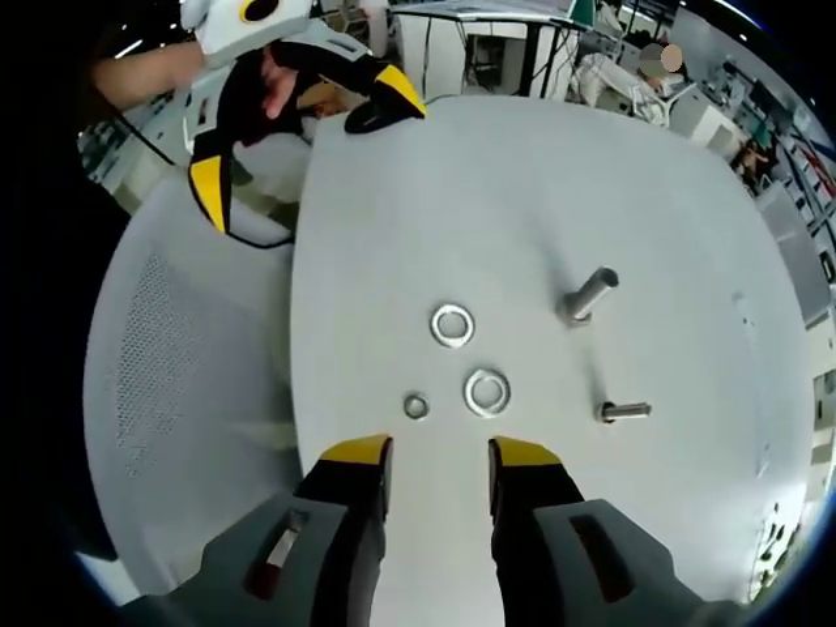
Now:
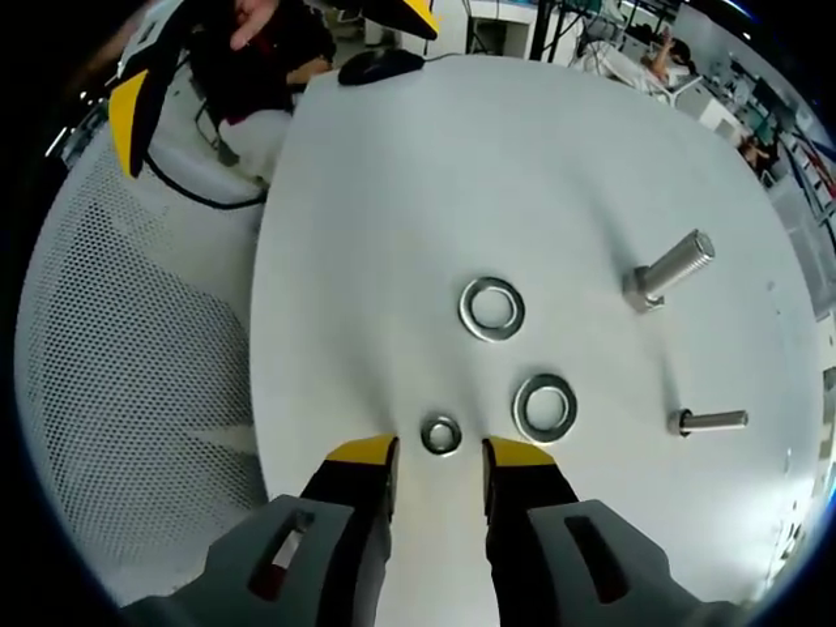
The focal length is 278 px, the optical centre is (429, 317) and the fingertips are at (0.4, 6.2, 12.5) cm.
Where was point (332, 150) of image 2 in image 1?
[343, 204]
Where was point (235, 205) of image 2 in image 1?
[270, 246]
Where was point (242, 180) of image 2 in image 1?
[272, 221]
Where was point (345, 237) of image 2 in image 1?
[354, 277]
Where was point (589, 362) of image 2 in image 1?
[527, 364]
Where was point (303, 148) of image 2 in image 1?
[320, 199]
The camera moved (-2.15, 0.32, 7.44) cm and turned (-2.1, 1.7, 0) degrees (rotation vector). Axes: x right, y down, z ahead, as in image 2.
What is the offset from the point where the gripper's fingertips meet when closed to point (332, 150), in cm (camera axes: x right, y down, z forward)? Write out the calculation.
Match in image 1: (343, 204)
Lens distortion: too large to triangulate
Estimated depth ≈ 18.7 cm
Right of the camera ≈ -7.9 cm
Down from the camera ≈ -13.7 cm
Offset = (right, down, depth) - fingertips = (-7.9, -13.7, 18.7) - (0.4, 6.2, 12.5) = (-8.3, -19.9, 6.2) cm
If I closed now, would that point be between the fingertips? no
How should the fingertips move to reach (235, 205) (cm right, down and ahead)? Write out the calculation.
Match in image 1: (270, 246)
Lens distortion: too large to triangulate
Estimated depth ≈ 15.8 cm
Right of the camera ≈ -14.5 cm
Down from the camera ≈ -8.4 cm
Offset = (right, down, depth) - fingertips = (-14.5, -8.4, 15.8) - (0.4, 6.2, 12.5) = (-14.9, -14.6, 3.3) cm
If I closed now, would that point be between the fingertips? no
